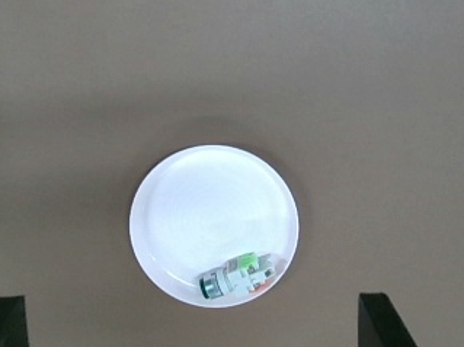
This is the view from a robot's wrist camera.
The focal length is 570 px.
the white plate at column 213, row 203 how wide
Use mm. 182 mm or so.
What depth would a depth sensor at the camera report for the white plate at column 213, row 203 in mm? The depth is 615 mm.
